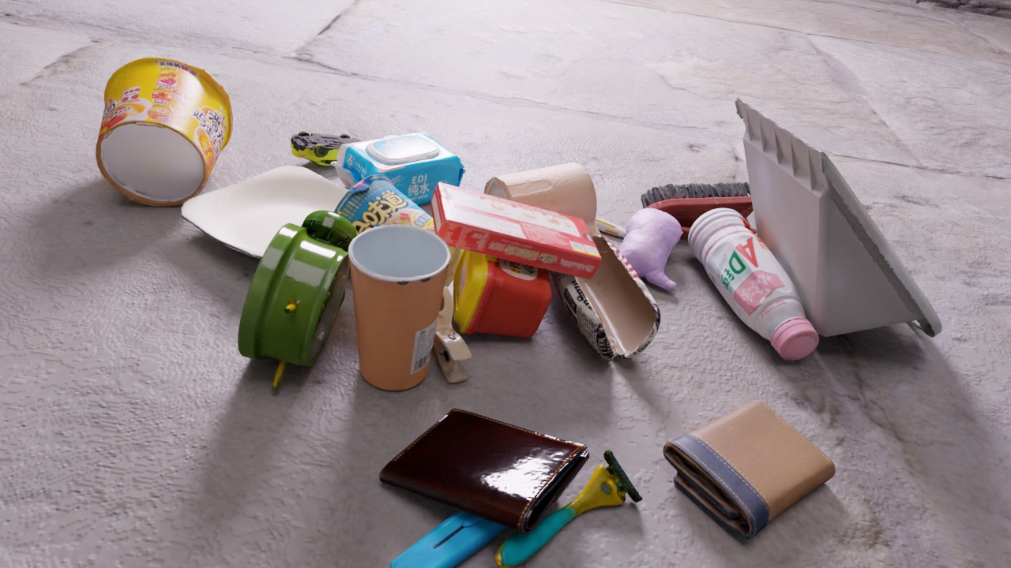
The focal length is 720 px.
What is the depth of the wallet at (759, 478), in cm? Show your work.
Edges: (692, 501), (792, 426)
Actual size across the view ≈ 9.8 cm
Apparent size = √((792 - 692)² + (501 - 426)²) = 125 px
Depth = focal length · actual size / apparent size = 720 · 9.8 / 125 = 56.4 cm
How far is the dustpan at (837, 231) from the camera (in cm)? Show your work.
Edges: (736, 99), (891, 325)
Actual size across the view ≈ 27.9 cm
Apparent size = √((891 - 736)² + (325 - 99)²) = 274 px
Depth = focal length · actual size / apparent size = 720 · 27.9 / 274 = 73.3 cm
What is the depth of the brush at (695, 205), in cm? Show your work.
Edges: (642, 206), (752, 203)
Actual size across the view ≈ 13.2 cm
Apparent size = √((752 - 642)² + (206 - 203)²) = 110 px
Depth = focal length · actual size / apparent size = 720 · 13.2 / 110 = 86.4 cm
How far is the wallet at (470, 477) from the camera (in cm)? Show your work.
Edges: (380, 479), (588, 452)
Actual size across the view ≈ 15.1 cm
Apparent size = √((588 - 380)² + (479 - 452)²) = 210 px
Depth = focal length · actual size / apparent size = 720 · 15.1 / 210 = 51.8 cm
